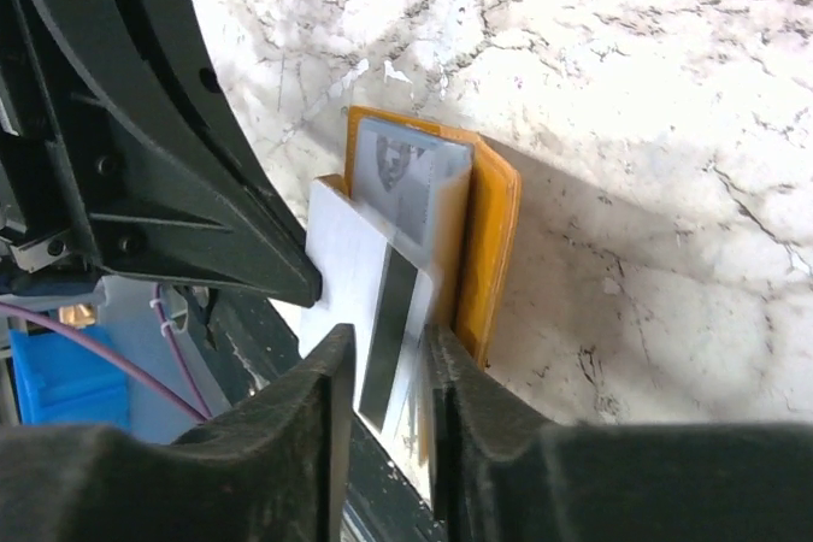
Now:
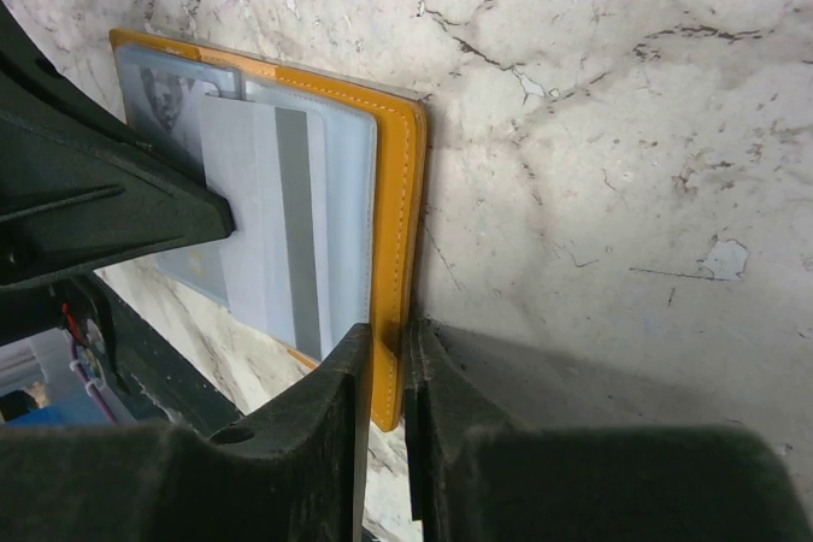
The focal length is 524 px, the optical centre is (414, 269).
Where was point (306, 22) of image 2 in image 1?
[578, 129]
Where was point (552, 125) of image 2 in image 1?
[809, 299]
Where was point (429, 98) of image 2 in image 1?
[688, 234]
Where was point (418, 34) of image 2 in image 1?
[698, 183]
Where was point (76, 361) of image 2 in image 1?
[157, 300]
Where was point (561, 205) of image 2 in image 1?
[792, 360]
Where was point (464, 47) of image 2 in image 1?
[742, 210]
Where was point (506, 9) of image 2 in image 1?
[799, 199]
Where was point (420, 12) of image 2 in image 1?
[708, 168]
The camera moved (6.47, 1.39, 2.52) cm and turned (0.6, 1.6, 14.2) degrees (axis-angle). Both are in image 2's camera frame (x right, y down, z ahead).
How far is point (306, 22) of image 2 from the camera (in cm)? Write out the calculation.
In image 1: (578, 129)
Lens distortion: small
Corrected for the turn = (578, 129) rotated by (-0.6, -1.6, -14.2) degrees = (524, 102)
Parallax in x = 524 - 306 = 218 px
Pixels from centre = 524 - 414 = 110 px
Depth = (focal length * move right - pixels from centre * move ahead) / parallax = (524 * 6.47 - 110 * 2.52) / 218 = (3390.28 - 277.2) / 218 = 3113.08 / 218 = 14.3 cm
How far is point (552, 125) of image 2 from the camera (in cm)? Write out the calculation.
In image 1: (809, 299)
Lens distortion: small
Corrected for the turn = (809, 299) rotated by (-0.6, -1.6, -14.2) degrees = (783, 210)
Parallax in x = 783 - 552 = 231 px
Pixels from centre = 783 - 414 = 369 px
Depth = (focal length * move right - pixels from centre * move ahead) / parallax = (524 * 6.47 - 369 * 2.52) / 231 = (3390.28 - 929.88) / 231 = 2460.4 / 231 = 10.7 cm
